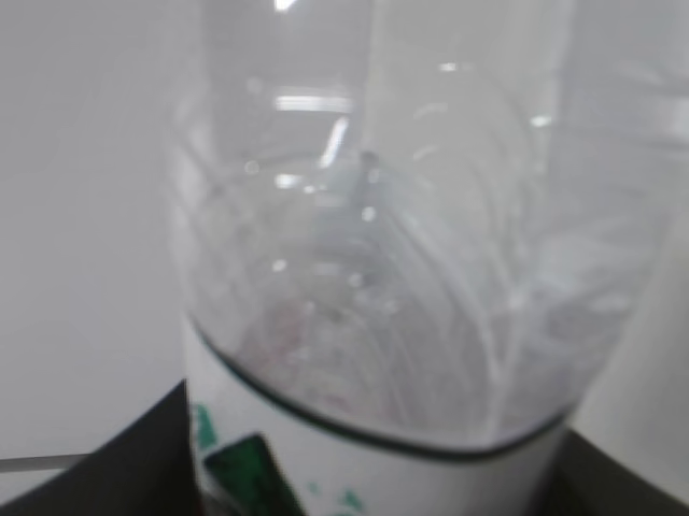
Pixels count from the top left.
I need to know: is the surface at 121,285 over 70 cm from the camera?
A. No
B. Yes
A

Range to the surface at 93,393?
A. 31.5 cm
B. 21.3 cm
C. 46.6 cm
A

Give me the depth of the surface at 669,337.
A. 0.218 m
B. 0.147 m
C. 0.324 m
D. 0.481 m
A

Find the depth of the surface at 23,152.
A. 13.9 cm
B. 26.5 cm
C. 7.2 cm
B

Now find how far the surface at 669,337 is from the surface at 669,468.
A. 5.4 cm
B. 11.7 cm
A

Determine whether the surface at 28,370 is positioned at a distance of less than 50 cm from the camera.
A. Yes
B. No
A

